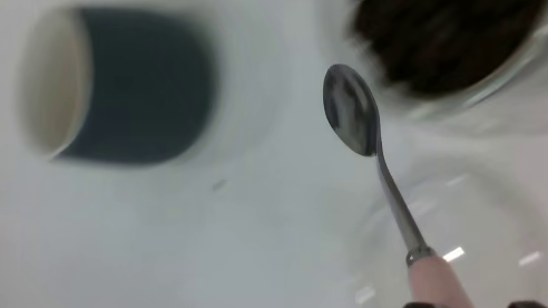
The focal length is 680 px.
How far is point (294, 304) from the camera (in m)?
0.356
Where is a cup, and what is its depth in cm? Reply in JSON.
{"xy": [117, 78], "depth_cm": 35.0}
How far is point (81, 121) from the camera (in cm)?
34.0
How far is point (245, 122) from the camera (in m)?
0.379
